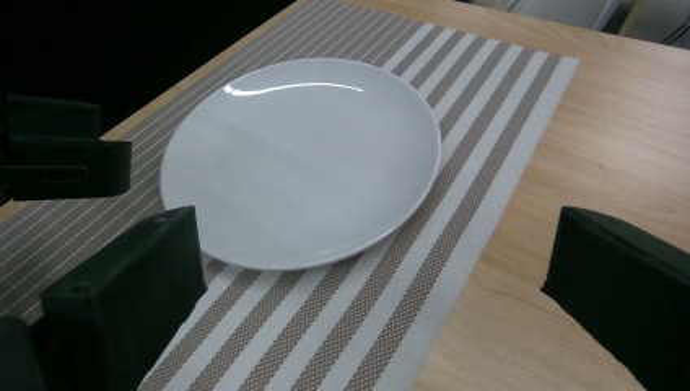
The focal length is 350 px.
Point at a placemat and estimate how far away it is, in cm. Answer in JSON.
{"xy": [326, 328], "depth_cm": 19.4}
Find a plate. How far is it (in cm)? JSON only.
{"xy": [303, 155], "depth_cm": 27.1}
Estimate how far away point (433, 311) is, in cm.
19.3
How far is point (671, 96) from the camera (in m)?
0.272
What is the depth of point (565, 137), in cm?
25.8
